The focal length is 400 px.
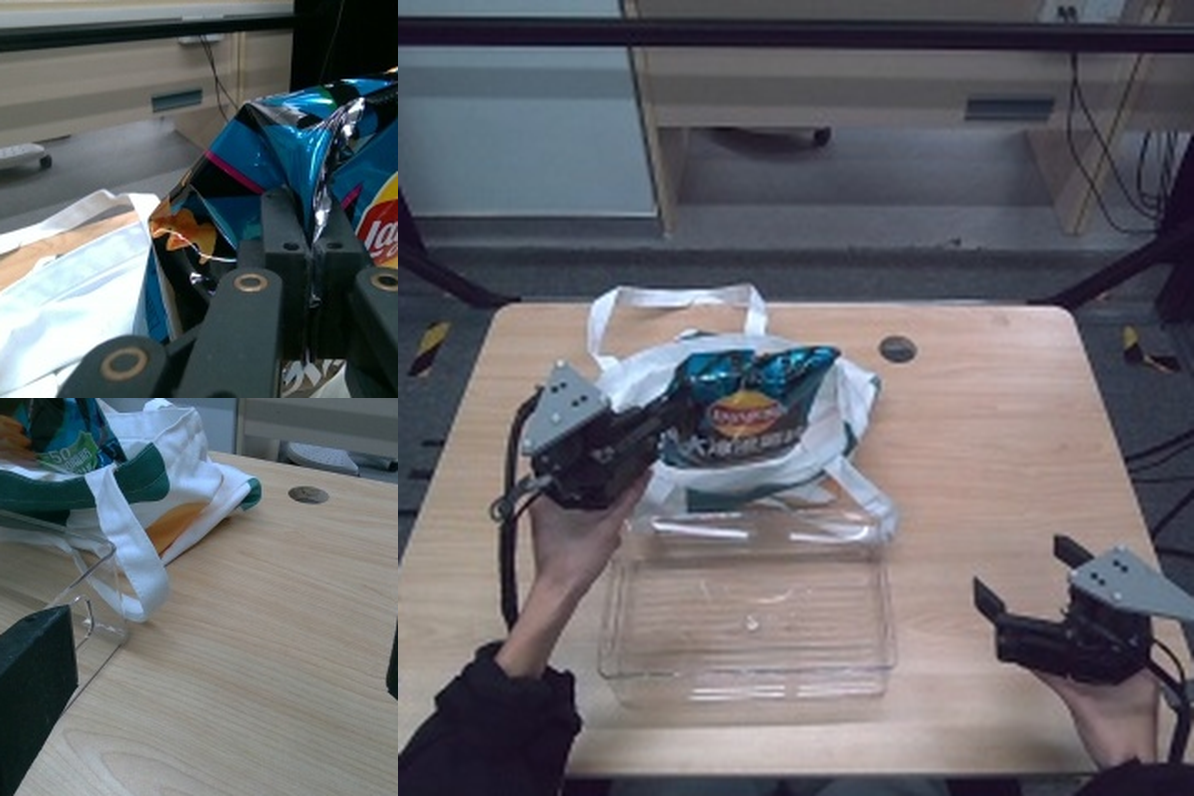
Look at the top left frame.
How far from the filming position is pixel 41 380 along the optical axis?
0.296 m

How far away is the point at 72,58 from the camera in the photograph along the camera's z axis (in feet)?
4.223

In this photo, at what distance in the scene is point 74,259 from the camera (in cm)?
33.1

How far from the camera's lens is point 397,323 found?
5.8 centimetres

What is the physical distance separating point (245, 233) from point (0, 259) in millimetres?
384

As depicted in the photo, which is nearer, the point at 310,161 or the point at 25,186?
the point at 310,161

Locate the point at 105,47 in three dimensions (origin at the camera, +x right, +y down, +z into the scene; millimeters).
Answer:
(-288, -482, 1309)

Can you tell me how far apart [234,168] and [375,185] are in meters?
0.047

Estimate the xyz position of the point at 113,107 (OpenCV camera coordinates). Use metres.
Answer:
(-0.289, -0.315, 1.428)

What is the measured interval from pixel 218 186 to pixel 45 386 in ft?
0.768

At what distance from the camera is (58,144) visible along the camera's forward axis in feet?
6.649

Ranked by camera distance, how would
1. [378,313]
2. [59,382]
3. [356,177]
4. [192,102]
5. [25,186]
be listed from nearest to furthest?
[378,313] → [356,177] → [59,382] → [192,102] → [25,186]

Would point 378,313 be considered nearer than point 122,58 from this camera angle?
Yes

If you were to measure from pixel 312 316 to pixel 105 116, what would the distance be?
4.667 feet

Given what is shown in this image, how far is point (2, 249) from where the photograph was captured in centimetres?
44.6

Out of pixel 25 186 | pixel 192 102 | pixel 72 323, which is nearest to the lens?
pixel 72 323

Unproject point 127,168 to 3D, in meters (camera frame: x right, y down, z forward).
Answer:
(-0.304, -0.135, 1.823)

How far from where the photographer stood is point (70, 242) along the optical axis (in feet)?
1.518

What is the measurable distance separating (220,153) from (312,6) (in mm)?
1368

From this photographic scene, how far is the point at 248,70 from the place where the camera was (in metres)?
1.613

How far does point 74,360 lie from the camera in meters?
0.305

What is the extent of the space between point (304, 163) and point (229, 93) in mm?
1587
